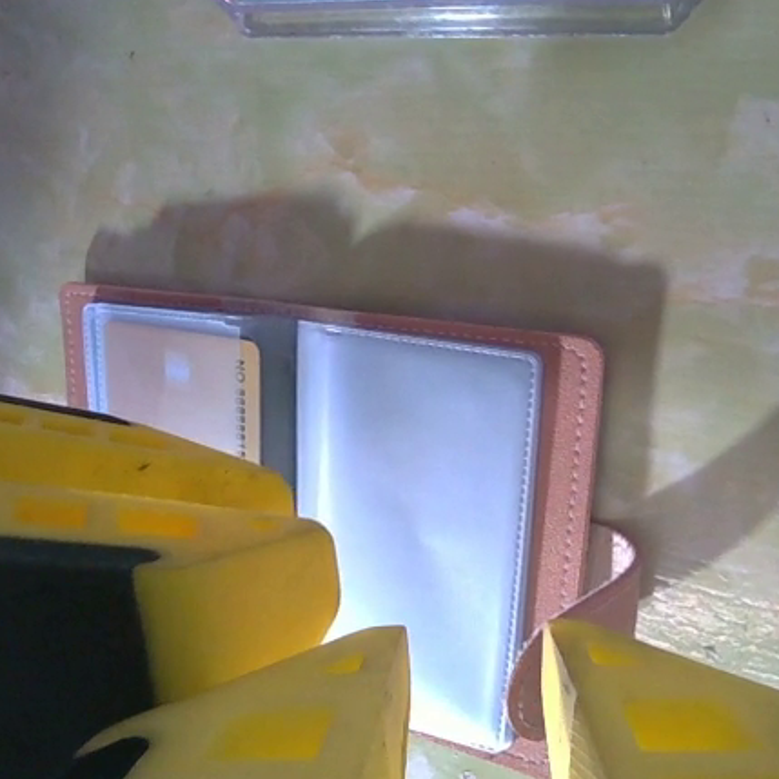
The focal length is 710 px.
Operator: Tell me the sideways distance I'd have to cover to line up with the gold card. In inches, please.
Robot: For the gold card: 2.8 in to the left.
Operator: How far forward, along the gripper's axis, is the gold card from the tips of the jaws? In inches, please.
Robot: 3.7 in.
